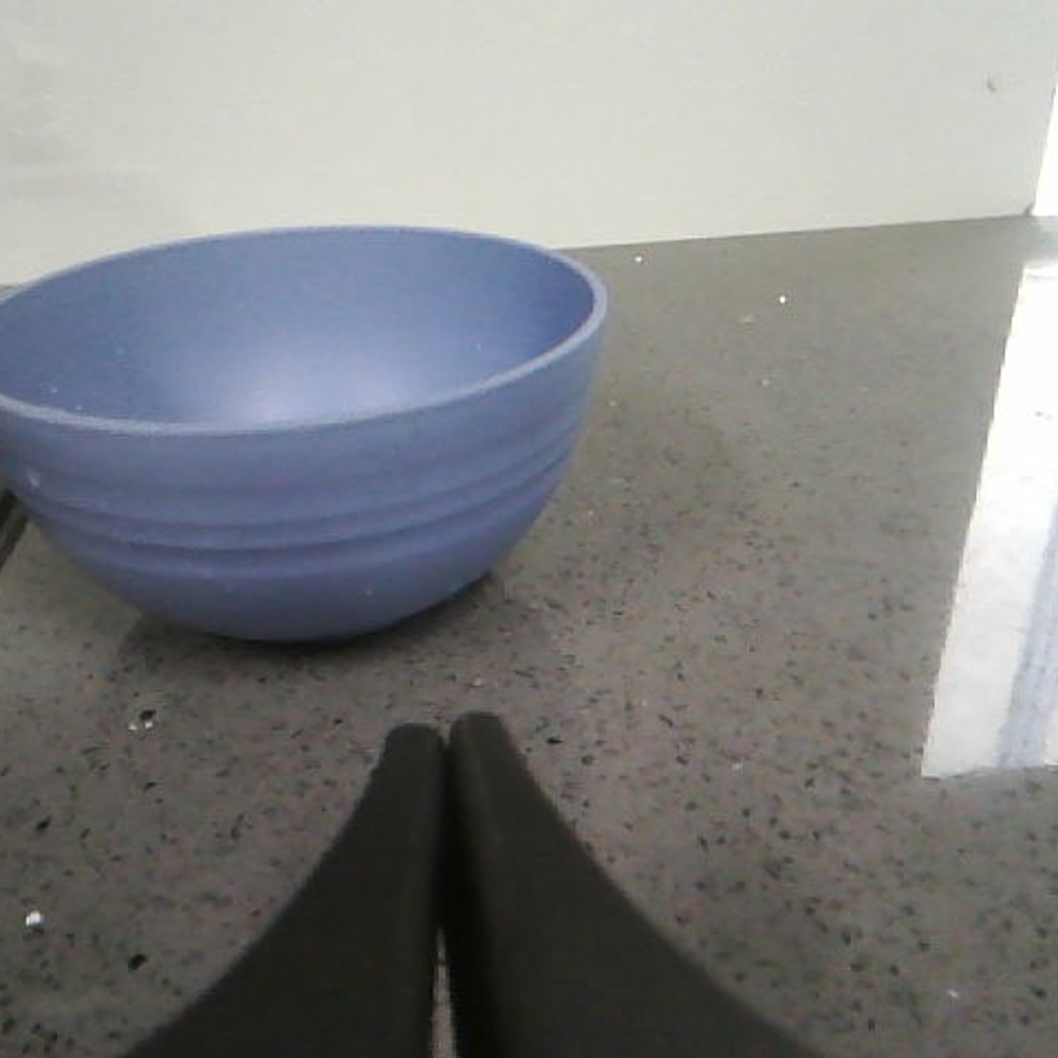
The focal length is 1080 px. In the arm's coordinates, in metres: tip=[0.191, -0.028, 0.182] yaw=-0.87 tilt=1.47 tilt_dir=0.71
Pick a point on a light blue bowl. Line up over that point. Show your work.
Light blue bowl: pixel (285, 435)
Where the gripper would land: below the picture
Offset right in the picture ≈ -0.029 m
Offset up in the picture ≈ 0.087 m
Picture right, in the arm's axes = (cos(yaw), sin(yaw)) = (cos(-0.87), sin(-0.87)) = (0.645, -0.764)
Picture up, in the arm's axes = (-sin(yaw), cos(yaw)) = (0.764, 0.645)
Move = offset right × picture right + offset up × picture up = -0.029 × (0.645, -0.764) + 0.087 × (0.764, 0.645) = (0.048, 0.078) m
New position = tip + move = (0.191, -0.028) + (0.048, 0.078) = (0.239, 0.050) m
Distance to move = √(0.048² + 0.078²) = 0.092 m
Already lined up (within 0.02 m)? 0.092 ≥ 0.02, so no
